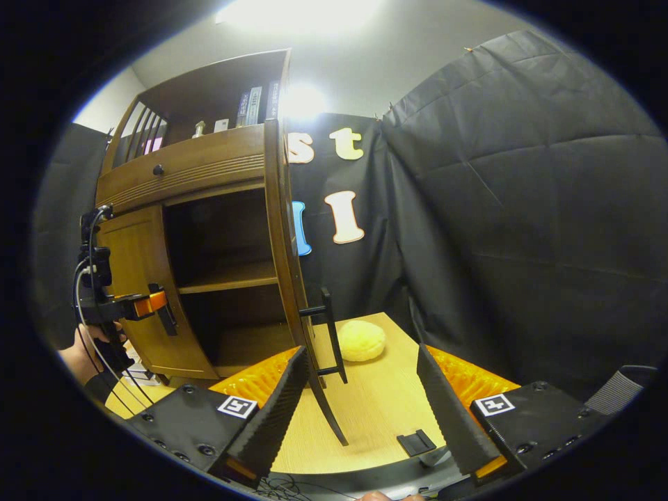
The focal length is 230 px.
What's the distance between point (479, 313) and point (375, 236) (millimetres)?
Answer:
681 millimeters
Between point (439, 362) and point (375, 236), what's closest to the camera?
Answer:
point (439, 362)
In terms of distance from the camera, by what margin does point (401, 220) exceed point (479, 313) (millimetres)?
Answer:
337 millimeters
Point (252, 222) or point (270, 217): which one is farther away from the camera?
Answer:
point (252, 222)
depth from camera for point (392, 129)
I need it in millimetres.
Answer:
1148 millimeters
